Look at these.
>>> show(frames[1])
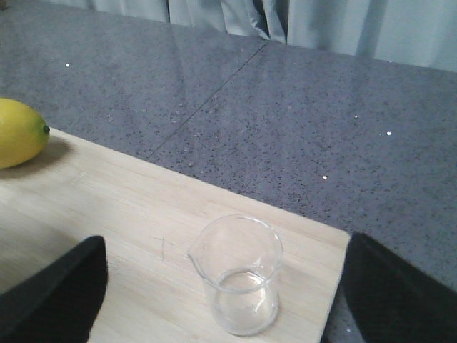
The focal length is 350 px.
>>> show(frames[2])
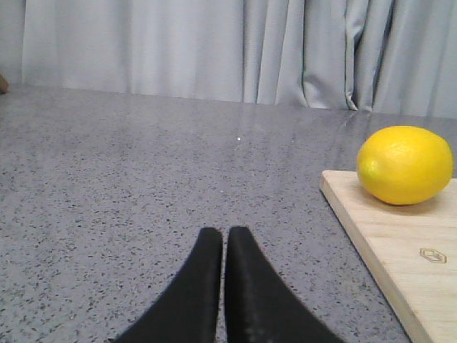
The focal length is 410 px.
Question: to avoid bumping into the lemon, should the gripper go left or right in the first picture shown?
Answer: right

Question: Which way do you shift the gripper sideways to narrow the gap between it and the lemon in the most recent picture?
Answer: right

